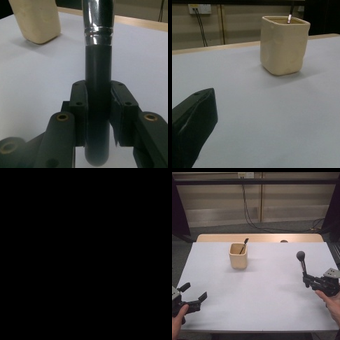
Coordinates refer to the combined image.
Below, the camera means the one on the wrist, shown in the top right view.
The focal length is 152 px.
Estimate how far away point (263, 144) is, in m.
0.189
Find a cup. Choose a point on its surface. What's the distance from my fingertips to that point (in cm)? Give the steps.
Where the fingertips would meet: pixel (284, 93), depth ≈ 11.4 cm
Cup: pixel (284, 45), depth ≈ 28.7 cm
Ahead = object depth - fingertip depth = 28.7 - 11.4 = 17.3 cm
Right of the fingertips ≈ 1.4 cm
Down from the fingertips ≈ -8.0 cm
Distance = √(ahead² + right² + down²) = √(17.3² + 1.4² + (-8.0)²) = 19.1 cm
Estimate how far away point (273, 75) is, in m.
0.334
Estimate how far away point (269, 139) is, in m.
0.196
